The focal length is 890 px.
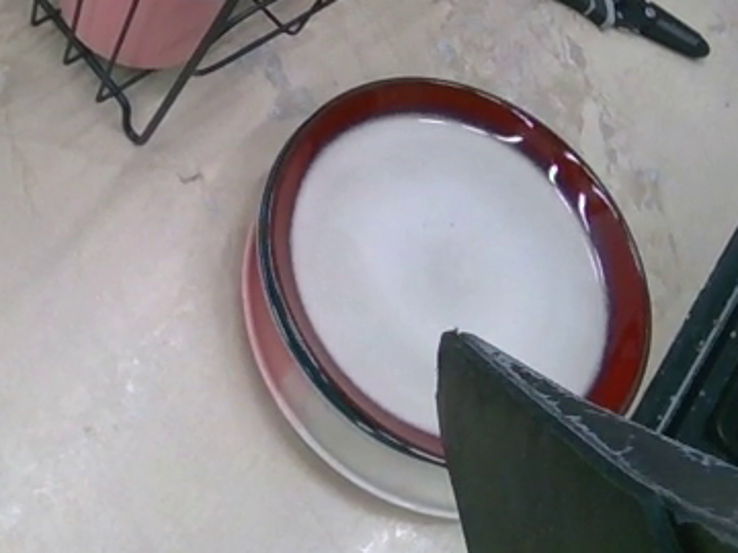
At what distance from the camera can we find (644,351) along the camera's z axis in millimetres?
463

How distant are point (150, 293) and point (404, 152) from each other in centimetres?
15.0

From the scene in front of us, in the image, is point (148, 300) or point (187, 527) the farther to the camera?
point (148, 300)

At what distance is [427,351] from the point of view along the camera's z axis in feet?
1.403

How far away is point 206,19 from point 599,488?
0.344 m

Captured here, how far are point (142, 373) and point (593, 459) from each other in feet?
1.088

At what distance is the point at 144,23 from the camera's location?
385mm

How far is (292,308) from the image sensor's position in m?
0.393

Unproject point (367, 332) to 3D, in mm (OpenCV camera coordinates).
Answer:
(-2, 26, 418)

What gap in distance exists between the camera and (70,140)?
0.421 metres

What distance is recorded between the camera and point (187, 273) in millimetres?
426

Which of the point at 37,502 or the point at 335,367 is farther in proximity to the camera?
the point at 335,367

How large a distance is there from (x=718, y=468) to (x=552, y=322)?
37.1 centimetres

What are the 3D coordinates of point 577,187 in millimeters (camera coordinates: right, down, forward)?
(107, -48, 491)

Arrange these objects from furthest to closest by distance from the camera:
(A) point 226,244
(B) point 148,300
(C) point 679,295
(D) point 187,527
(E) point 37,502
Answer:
(C) point 679,295
(A) point 226,244
(B) point 148,300
(D) point 187,527
(E) point 37,502

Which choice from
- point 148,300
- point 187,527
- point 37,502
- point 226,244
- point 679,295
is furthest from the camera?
point 679,295

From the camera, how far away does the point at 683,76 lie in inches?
24.50

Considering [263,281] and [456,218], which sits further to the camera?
[456,218]

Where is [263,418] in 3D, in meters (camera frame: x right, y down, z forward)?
(-0.051, 0.066, 0.419)

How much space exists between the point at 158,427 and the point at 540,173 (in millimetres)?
242

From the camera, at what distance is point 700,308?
21.85 inches

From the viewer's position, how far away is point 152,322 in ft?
1.347
